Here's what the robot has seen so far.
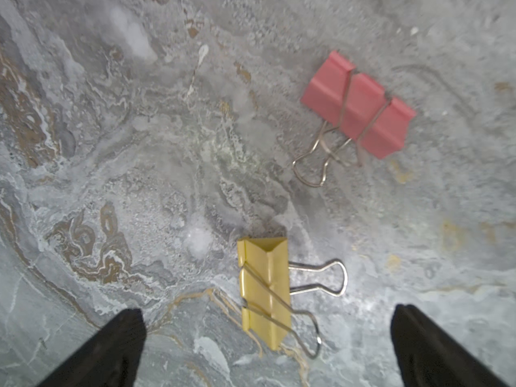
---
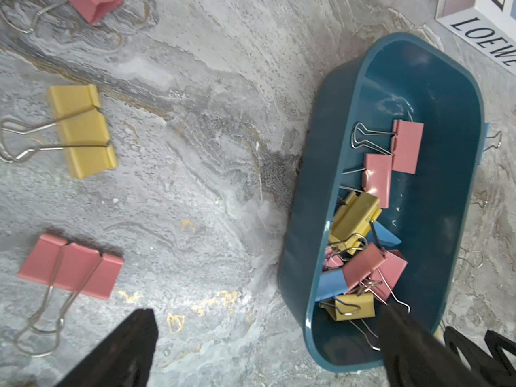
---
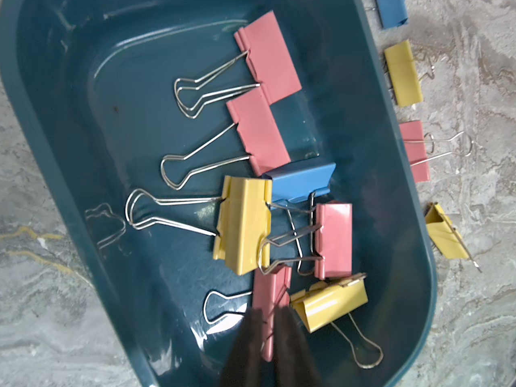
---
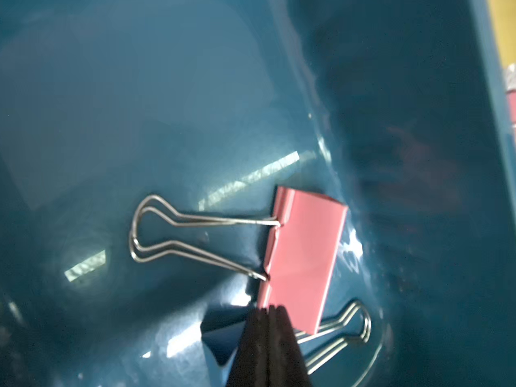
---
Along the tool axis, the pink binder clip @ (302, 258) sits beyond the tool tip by 1.7 cm.
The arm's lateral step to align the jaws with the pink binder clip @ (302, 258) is 1.3 cm to the right.
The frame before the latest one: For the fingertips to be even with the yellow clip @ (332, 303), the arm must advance 6.3 cm.
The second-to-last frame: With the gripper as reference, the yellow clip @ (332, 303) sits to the right.
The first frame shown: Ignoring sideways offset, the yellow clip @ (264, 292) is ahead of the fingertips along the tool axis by 3.4 cm.
